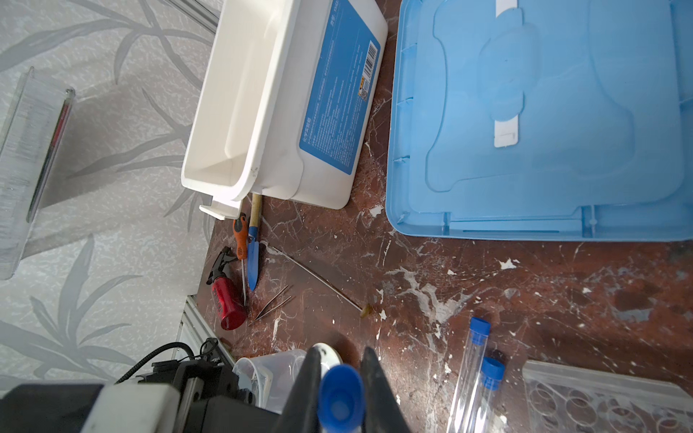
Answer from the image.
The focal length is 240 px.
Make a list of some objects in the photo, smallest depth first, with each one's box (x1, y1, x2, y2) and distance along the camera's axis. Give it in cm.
blue plastic box lid: [386, 0, 693, 241], 22.5 cm
clear plastic wall holder: [446, 318, 491, 433], 22.5 cm
white plastic container: [181, 0, 387, 219], 24.8 cm
blue trowel: [247, 193, 262, 291], 51.5 cm
orange handle screwdriver: [233, 213, 248, 260], 54.3 cm

